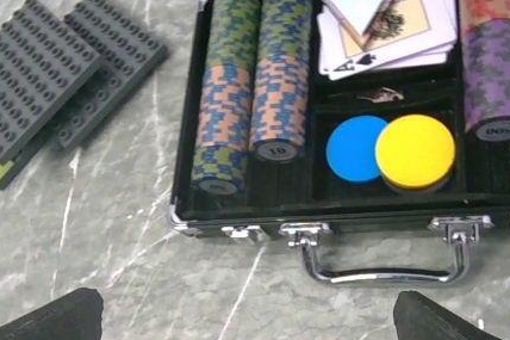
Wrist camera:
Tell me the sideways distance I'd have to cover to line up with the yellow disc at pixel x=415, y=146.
Right by 103 millimeters.
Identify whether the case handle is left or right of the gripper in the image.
Right.
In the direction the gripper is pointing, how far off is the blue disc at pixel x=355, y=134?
208 millimeters.
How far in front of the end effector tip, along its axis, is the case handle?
114 millimeters.
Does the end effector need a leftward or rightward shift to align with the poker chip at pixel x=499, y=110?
Right.
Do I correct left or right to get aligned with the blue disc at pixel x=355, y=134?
Right.
